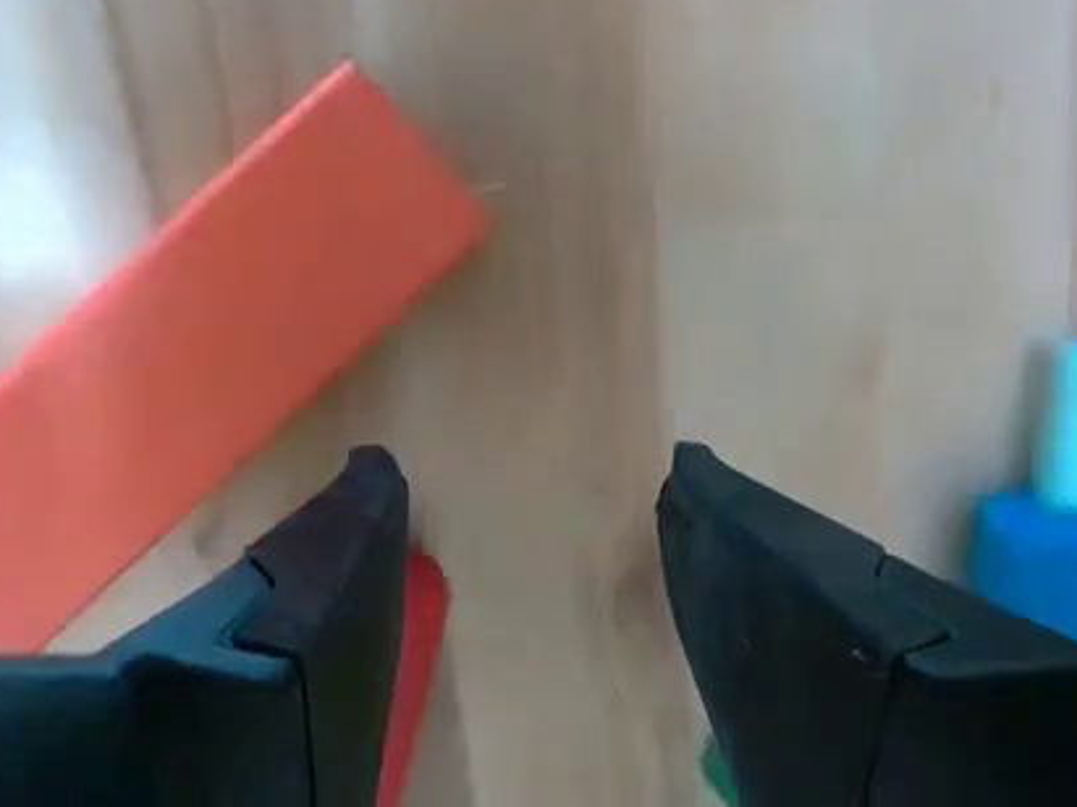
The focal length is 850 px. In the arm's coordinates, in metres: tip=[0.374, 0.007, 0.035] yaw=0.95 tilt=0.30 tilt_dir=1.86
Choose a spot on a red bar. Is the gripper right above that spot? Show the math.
Red bar: at (163, 368)
Where the gripper would land: (479, 441)
Gap right in the picture ≈ -0.045 m
Gap up in the picture ≈ 0.015 m
Picture right, in the arm's axes = (cos(yaw), sin(yaw)) = (cos(0.95), sin(0.95)) = (0.582, 0.813)
Picture up, in the arm's axes = (-sin(yaw), cos(yaw)) = (-0.813, 0.582)
Move = gap right · picture right + gap up · picture up = -0.045 · (0.582, 0.813) + 0.015 · (-0.813, 0.582) = (-0.038, -0.028) m
Target = tip + move = (0.374, 0.007) + (-0.038, -0.028) = (0.336, -0.021) m
Distance to move = √((-0.038)² + (-0.028)²) = 0.047 m
Lined up (within 0.02 m)? 0.047 ≥ 0.02, so no
